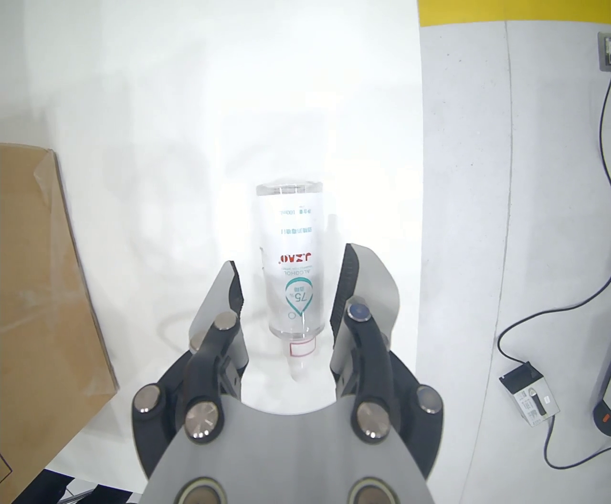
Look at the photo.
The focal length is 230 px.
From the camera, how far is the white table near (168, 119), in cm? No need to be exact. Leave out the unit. 15
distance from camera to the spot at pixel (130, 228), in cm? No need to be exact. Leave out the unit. 18
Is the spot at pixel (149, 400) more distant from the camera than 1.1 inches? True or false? true
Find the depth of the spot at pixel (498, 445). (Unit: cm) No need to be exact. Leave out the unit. 97
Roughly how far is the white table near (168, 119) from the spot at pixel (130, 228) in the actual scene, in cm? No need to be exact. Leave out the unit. 9
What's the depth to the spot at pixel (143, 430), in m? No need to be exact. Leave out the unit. 0.06
